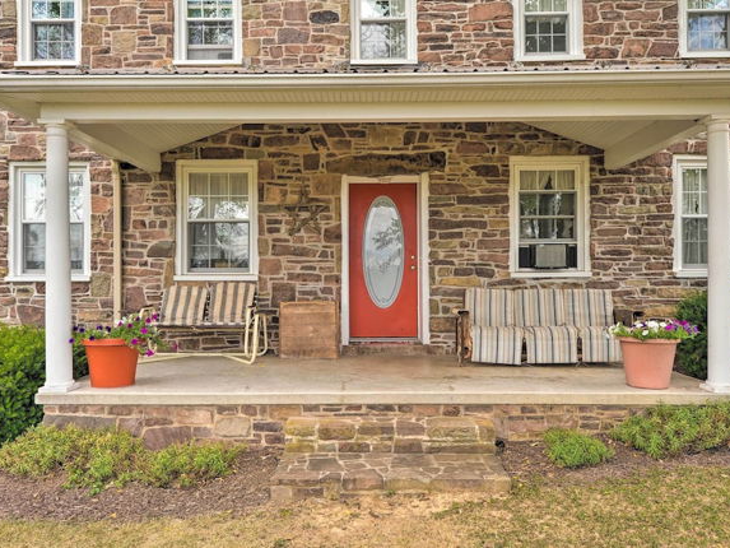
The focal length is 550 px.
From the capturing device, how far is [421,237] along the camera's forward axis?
21.4ft

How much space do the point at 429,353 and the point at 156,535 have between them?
3.77 meters

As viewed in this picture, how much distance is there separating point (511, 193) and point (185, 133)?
12.3 feet

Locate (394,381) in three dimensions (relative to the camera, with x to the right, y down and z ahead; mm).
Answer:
(257, 941, 4821)

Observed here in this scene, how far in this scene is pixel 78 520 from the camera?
137 inches

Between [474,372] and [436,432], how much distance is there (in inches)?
48.0

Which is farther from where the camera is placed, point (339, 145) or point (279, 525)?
point (339, 145)

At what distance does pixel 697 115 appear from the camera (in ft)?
14.5

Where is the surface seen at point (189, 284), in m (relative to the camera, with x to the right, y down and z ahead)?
(-2.06, 0.13, 6.49)

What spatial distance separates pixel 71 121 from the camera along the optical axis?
4.52 m

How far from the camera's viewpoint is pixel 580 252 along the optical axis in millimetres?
6463

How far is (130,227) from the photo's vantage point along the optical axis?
6494mm

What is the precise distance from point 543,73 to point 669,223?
3361mm

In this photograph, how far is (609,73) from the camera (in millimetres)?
4088

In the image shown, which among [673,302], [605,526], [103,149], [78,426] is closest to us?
[605,526]

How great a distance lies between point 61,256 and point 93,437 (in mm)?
1479

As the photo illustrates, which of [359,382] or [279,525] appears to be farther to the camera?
[359,382]

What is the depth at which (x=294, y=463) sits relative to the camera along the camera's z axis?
3944 millimetres

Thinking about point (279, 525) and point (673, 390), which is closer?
point (279, 525)

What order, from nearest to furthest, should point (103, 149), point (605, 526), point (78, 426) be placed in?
point (605, 526), point (78, 426), point (103, 149)

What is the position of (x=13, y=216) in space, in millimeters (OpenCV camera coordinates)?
(-4114, -678, 6510)

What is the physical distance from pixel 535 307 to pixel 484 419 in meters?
2.12

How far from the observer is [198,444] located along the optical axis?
4352 mm
